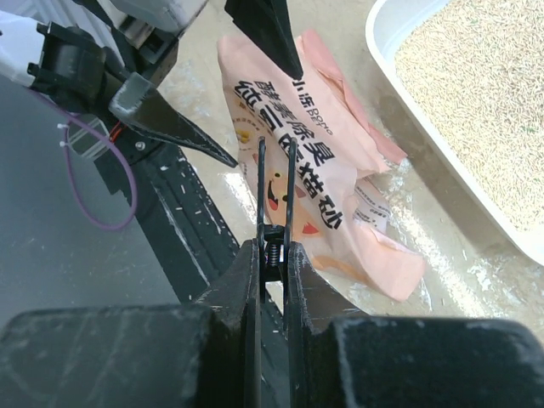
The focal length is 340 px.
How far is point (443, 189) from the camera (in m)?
0.40
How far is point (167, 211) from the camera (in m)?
0.48
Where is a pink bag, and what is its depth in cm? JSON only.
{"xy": [341, 212], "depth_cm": 26.7}
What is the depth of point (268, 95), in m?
0.29
